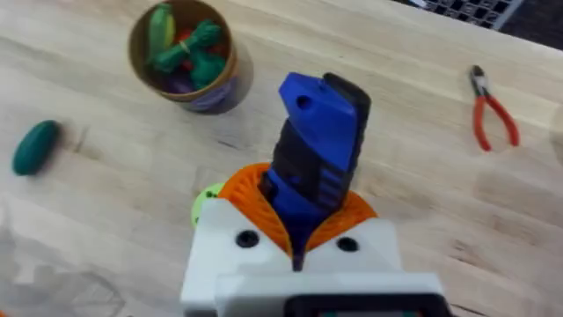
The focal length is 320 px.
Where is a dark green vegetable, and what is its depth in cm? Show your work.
Pixel: (36, 147)
Opposite edges: (19, 175), (55, 120)
Apparent span = √((55 - 19)² + (175 - 120)²) = 66 px
True span ≈ 9.1 cm
Distance from the camera = focal length × true span / apparent span = 320 × 9.1 / 66 = 44.1 cm
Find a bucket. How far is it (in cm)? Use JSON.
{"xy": [183, 53], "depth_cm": 42.6}
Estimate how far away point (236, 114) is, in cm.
49.7
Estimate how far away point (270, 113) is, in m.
0.496
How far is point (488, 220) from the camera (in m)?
0.460
